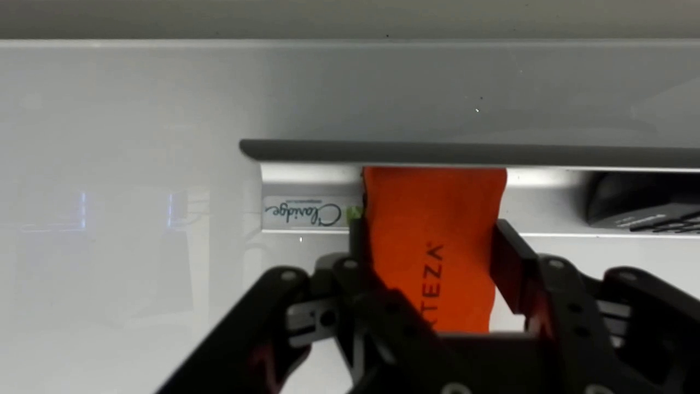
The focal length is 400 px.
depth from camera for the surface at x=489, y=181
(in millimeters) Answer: 154 millimeters
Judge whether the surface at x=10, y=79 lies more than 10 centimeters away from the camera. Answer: Yes
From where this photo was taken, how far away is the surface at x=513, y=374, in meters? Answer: 0.085 meters
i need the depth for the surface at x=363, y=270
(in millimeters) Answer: 121 millimeters
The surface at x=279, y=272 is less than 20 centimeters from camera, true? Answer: Yes
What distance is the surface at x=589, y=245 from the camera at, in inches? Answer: 8.1 inches
